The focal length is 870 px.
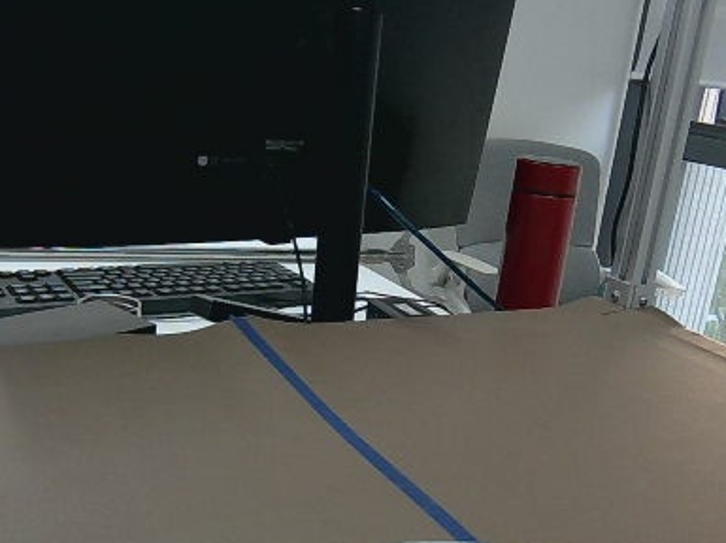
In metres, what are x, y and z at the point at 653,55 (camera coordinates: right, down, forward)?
(0.251, -0.186, 0.757)

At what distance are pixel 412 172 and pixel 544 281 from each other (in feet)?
0.565

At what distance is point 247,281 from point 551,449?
1.961 feet

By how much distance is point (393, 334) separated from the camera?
65.3 cm

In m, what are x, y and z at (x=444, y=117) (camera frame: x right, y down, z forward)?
(0.081, -0.153, 0.881)

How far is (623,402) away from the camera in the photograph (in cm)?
56.8

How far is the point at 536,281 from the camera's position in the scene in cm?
82.9

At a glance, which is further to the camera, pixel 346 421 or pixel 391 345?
pixel 391 345

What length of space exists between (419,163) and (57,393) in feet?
1.595

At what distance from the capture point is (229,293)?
984 mm

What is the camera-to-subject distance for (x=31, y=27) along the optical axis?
61.5cm

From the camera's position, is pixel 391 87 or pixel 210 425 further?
pixel 391 87

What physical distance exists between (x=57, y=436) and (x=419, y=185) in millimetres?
527

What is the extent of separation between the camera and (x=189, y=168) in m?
0.718

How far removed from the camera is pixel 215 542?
1.198ft

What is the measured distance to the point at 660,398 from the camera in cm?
58.3

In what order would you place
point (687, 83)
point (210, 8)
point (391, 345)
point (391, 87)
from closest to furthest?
point (391, 345) → point (210, 8) → point (687, 83) → point (391, 87)
